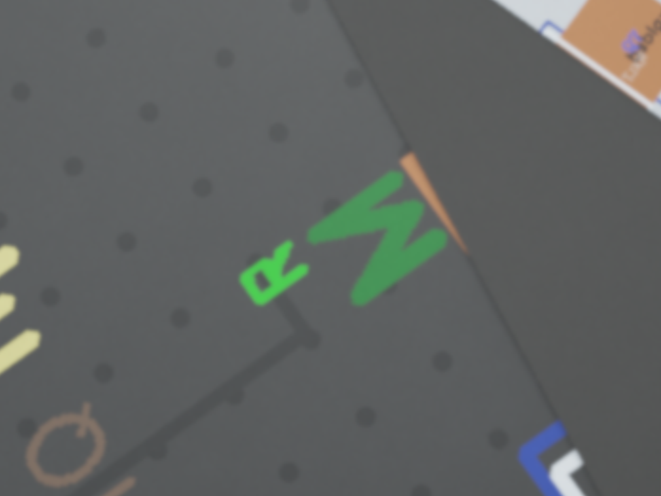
How far does the camera sit from point <205, 472>? Give it in cm. Answer in JSON.
Answer: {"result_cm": 11.6}
From where this photo was taken, how far away is point <40, 483>? Give it in cm. Answer in JSON.
Answer: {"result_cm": 11.8}
Find the depth of point <580, 103>. Give it in cm. Answer in JSON.
Answer: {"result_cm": 11.1}
Please report the distance between the lens and point <141, 286>. Give it in cm. Answer in JSON.
Answer: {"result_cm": 11.7}
Find the distance between point <84, 205> and the camera. Give it in cm. Answer in JSON.
Answer: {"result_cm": 11.8}
I want to know how far point <35, 14> is from the camera. Give it in cm. Answer in JSON.
Answer: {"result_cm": 11.9}
